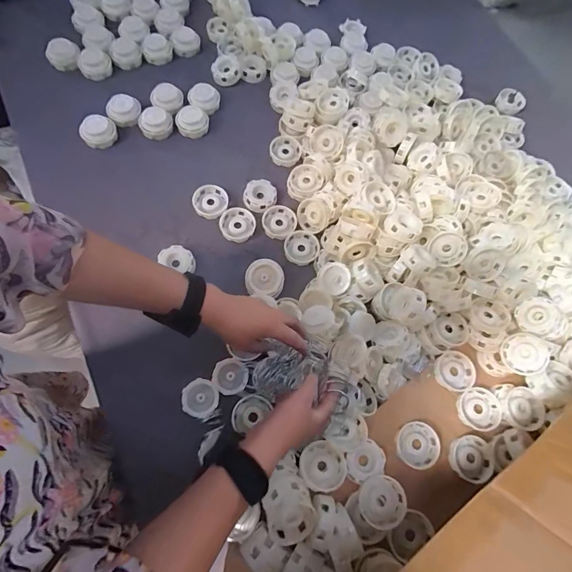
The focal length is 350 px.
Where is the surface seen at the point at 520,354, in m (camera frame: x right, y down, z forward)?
(0.352, 0.103, 0.528)

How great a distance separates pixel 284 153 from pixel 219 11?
1.175 ft

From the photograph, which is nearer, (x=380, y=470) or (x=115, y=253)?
(x=115, y=253)

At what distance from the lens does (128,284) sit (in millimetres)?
367

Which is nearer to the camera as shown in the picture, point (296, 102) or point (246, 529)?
point (246, 529)

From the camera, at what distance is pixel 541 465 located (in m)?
0.327

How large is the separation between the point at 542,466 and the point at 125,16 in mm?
985

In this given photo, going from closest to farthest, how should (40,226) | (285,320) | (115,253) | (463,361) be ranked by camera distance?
(40,226)
(115,253)
(285,320)
(463,361)

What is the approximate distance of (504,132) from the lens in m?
0.705

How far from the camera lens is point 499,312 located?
1.852 feet

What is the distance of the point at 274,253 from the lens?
612mm

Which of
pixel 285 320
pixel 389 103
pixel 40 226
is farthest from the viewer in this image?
pixel 389 103

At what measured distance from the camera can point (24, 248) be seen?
28.9cm

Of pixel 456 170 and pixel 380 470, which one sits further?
pixel 456 170

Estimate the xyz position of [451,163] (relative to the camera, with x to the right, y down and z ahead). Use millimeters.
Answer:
(311, -230, 663)

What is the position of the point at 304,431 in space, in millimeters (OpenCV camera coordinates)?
(19, 154, 373)

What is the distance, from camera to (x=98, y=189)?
2.226ft

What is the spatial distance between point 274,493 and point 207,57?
2.589ft

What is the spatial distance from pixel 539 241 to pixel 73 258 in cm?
69.8

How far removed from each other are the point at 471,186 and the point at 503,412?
1.268 feet

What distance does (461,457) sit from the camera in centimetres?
49.7

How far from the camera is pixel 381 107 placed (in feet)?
2.281

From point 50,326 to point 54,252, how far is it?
27.44 inches
